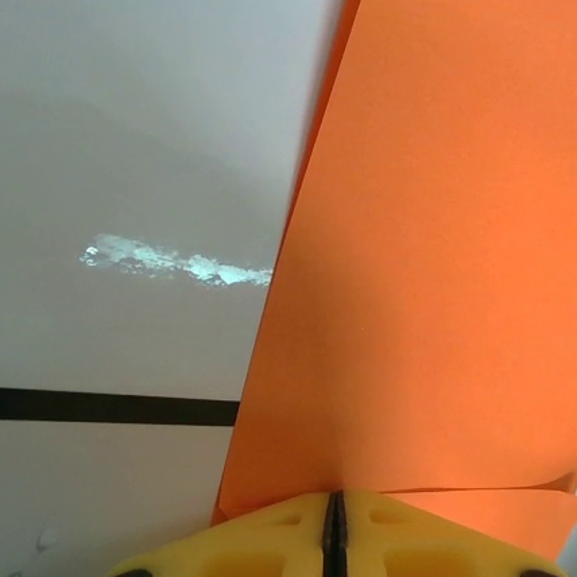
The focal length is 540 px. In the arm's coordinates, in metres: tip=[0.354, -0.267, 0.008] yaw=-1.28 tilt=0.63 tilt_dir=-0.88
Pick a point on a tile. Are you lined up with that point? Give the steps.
Tile: pixel (46, 502)
Spot straight below the gripper: (330, 508)
Gap right in the picture: about -0.043 m
Gap up in the picture: about 0.016 m
Picture right, in the arm's axes = (cos(yaw), sin(yaw)) = (cos(-1.28), sin(-1.28)) = (0.287, -0.958)
Picture up, in the arm's axes = (-sin(yaw), cos(yaw)) = (0.958, 0.287)
Move = gap right * picture right + gap up * picture up = -0.043 * (0.287, -0.958) + 0.016 * (0.958, 0.287) = (0.003, 0.046) m
Target = tip + move = (0.354, -0.267) + (0.003, 0.046) = (0.357, -0.221) m
Length of the move = sqrt(0.003^2 + 0.046^2) = 0.046 m
Lined up (within 0.02 m)? 0.046 >= 0.02, so no
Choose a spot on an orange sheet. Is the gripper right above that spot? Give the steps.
Orange sheet: pixel (510, 146)
Spot straight below the gripper: (330, 508)
Gap right in the picture: about 0.040 m
Gap up in the picture: about 0.063 m
Picture right, in the arm's axes = (cos(yaw), sin(yaw)) = (cos(-1.28), sin(-1.28)) = (0.287, -0.958)
Picture up, in the arm's axes = (-sin(yaw), cos(yaw)) = (0.958, 0.287)
Move = gap right * picture right + gap up * picture up = 0.040 * (0.287, -0.958) + 0.063 * (0.958, 0.287) = (0.072, -0.020) m
Target = tip + move = (0.354, -0.267) + (0.072, -0.020) = (0.426, -0.287) m
Length of the move = sqrt(0.072^2 + (-0.020)^2) = 0.075 m
Lined up (within 0.02 m)? 0.075 >= 0.02, so no
